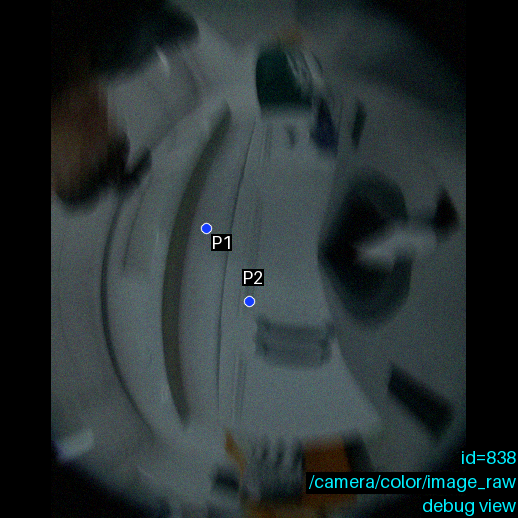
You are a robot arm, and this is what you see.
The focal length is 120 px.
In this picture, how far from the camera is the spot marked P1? 224 mm
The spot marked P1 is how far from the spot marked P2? 158 mm
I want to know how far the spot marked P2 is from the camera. 188 mm
